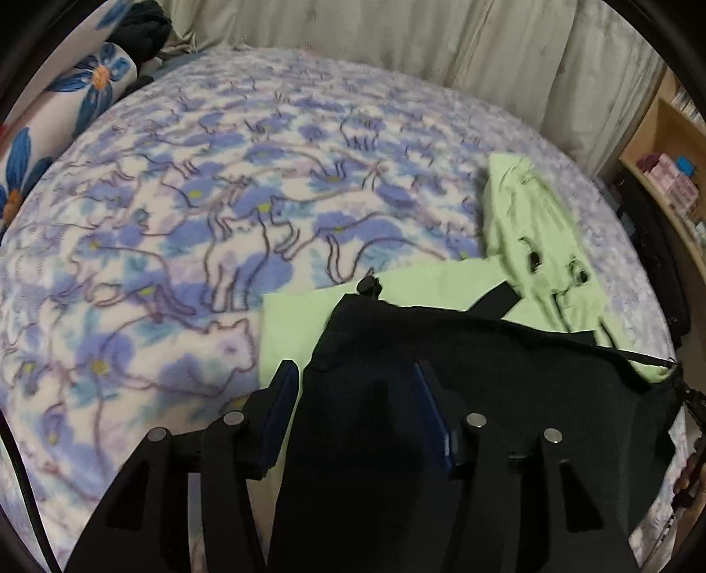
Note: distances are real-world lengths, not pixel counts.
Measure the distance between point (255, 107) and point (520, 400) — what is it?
490 mm

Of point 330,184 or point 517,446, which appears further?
point 330,184

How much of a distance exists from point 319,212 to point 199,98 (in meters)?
0.367

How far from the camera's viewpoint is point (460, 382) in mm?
162

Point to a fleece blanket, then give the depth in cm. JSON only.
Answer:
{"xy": [198, 229], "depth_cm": 20.9}

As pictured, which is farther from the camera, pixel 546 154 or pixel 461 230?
pixel 546 154

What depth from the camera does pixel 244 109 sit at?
1.042 ft

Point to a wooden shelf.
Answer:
(668, 122)

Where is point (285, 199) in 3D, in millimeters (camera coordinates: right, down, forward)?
(-63, -96, 244)

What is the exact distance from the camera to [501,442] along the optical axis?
0.201 feet

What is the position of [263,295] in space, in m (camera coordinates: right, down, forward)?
(-0.063, -0.002, 0.188)

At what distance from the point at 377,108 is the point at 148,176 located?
0.387m

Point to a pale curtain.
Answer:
(397, 35)

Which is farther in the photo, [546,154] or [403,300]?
[546,154]

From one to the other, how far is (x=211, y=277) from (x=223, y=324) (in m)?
0.043

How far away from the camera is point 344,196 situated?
26.0cm

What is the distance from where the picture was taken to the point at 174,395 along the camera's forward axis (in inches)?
5.34

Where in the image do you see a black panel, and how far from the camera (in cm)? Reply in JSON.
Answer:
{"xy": [507, 352], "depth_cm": 17.8}

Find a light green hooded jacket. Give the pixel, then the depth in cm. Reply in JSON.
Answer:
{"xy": [524, 220], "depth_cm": 29.0}

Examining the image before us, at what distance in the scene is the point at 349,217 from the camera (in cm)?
24.7

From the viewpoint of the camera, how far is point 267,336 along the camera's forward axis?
0.165 m

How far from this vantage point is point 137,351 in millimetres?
141
